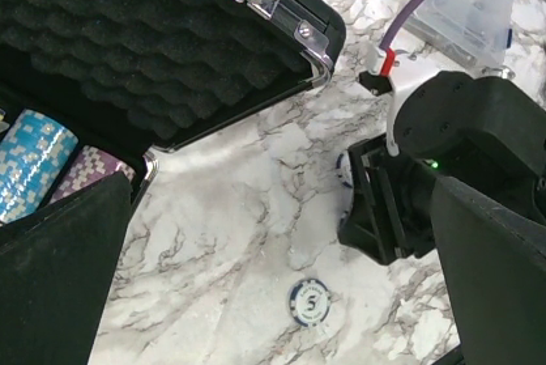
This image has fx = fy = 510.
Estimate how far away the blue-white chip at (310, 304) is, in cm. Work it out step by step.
Real span ≈ 4.1 cm
Edges: (310, 279), (310, 326)
Apparent span = 326 - 279 = 47 px
Distance from the camera = focal length · real span / apparent span = 510 · 4.1 / 47 = 44.5 cm
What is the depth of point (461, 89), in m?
0.283
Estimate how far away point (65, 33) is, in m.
0.278
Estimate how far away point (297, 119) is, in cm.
47.7
